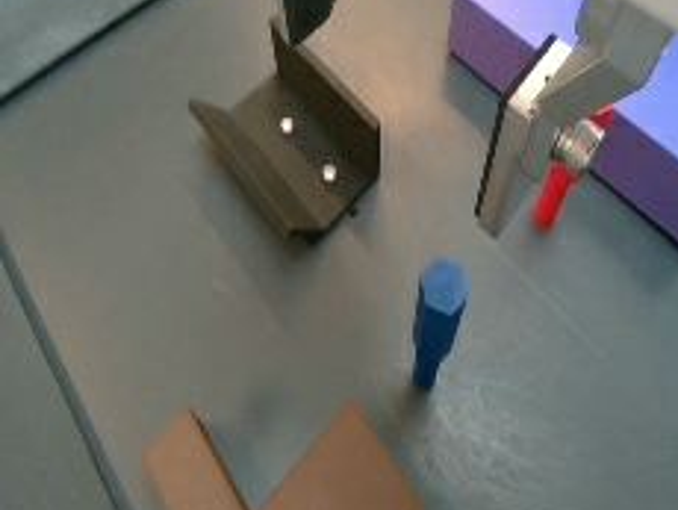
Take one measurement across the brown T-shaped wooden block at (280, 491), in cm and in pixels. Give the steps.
True span: about 13.0 cm
Endpoints: (161, 496), (412, 487)
Span in pixels = sqrt((412 - 161)^2 + (496 - 487)^2) = 251 px
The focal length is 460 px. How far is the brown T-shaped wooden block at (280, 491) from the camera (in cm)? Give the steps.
Distance from the camera = focal length * true span / span in pixels = 460 * 13.0 / 251 = 23.8 cm
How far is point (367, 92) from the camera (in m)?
0.398
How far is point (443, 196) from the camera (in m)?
0.353
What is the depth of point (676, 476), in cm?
26.9
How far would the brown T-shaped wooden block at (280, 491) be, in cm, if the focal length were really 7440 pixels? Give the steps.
Distance from the camera = focal length * true span / span in pixels = 7440 * 13.0 / 251 = 385.3 cm
